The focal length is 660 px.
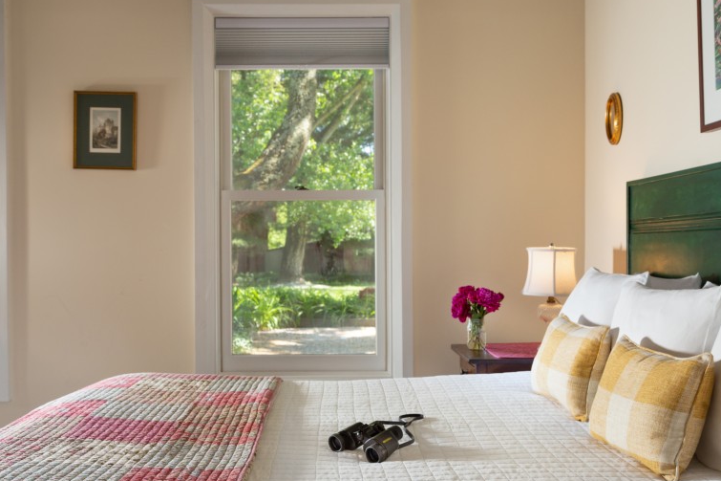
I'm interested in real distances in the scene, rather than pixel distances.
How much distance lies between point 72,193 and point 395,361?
186 cm

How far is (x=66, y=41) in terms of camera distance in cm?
330

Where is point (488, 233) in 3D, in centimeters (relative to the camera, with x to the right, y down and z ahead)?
(65, -3, 338)

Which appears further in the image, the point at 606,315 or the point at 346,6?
the point at 346,6

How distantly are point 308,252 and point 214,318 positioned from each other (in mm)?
600

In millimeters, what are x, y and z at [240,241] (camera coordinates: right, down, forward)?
(-643, 5, 3498)

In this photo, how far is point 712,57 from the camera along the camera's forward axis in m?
2.13

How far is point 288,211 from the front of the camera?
11.5ft

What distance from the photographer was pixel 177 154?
3328mm

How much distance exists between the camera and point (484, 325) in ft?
10.9

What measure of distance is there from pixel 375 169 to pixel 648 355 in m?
2.11

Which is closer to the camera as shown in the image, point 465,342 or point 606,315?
point 606,315

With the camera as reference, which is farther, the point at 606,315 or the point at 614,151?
the point at 614,151

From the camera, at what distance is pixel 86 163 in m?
3.31

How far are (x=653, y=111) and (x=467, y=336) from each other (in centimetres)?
135

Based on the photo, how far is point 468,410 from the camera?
1.97 metres

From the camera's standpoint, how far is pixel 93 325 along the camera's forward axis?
3323 millimetres

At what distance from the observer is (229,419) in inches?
69.8

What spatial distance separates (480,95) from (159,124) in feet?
5.39

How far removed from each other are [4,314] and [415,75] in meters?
2.40

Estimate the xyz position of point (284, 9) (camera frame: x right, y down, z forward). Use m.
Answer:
(-0.39, -1.16, 3.31)
